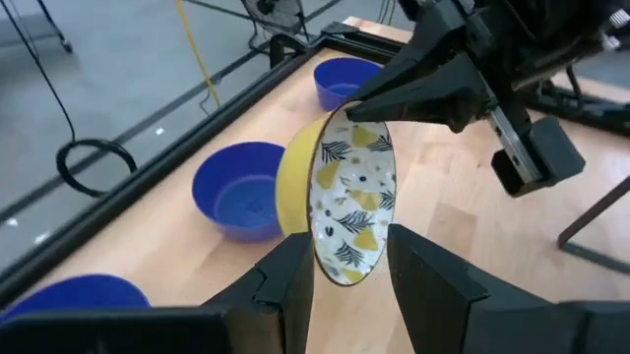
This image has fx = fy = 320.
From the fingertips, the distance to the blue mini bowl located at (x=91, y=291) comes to 10.1 in.
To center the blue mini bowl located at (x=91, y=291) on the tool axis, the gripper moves 7.7 in left and 4.7 in down.
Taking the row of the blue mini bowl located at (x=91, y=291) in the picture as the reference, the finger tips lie above it.
